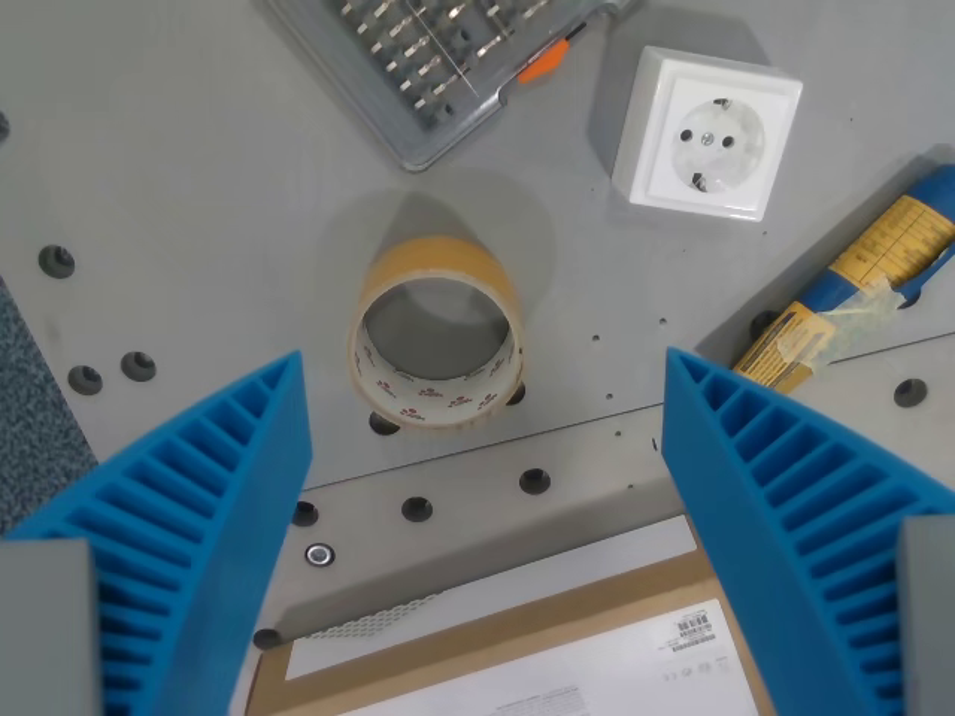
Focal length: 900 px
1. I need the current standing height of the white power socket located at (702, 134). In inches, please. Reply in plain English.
I'd say 2.0 in.
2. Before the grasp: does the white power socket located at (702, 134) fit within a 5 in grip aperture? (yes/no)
Yes
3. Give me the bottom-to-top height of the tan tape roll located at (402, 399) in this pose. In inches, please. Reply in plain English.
It's 1.9 in tall.
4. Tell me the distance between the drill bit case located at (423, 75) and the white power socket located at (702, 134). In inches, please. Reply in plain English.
They're about 5.0 in apart.
